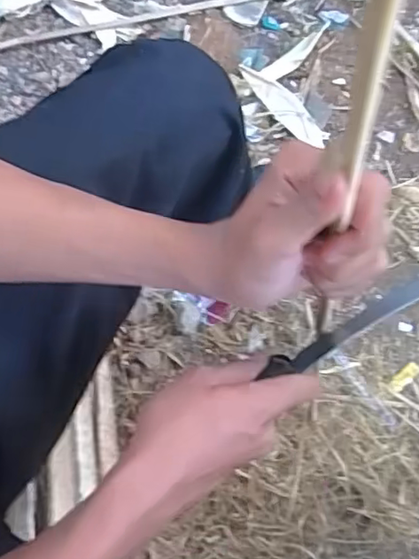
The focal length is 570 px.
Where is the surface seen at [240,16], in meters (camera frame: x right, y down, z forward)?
(0.055, -0.467, 0.976)

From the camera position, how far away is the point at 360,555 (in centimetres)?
74.2

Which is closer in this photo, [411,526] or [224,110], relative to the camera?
[224,110]

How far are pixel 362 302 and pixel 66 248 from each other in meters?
0.608

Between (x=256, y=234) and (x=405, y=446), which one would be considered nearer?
(x=256, y=234)

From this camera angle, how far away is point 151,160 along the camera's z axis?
0.374m

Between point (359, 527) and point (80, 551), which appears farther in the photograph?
point (359, 527)

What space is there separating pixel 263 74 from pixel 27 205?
69.9cm

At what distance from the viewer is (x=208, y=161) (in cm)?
39.3

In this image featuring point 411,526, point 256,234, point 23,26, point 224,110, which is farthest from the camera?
point 23,26

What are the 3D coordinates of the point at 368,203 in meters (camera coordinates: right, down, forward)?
(0.069, -0.033, 0.240)

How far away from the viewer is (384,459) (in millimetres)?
766

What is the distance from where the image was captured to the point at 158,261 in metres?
0.312

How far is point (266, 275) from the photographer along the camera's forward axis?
0.870 feet

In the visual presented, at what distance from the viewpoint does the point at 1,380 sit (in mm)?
416

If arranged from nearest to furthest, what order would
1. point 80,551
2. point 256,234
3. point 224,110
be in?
point 256,234 < point 80,551 < point 224,110

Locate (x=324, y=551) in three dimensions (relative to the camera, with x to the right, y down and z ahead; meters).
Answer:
(0.149, 0.347, 0.742)

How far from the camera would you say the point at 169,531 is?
747mm

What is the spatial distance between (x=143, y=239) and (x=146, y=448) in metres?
0.124

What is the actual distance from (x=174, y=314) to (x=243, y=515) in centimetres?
28.1

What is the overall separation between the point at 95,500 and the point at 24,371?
129 millimetres

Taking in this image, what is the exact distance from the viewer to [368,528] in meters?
0.744

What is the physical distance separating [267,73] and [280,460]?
601mm
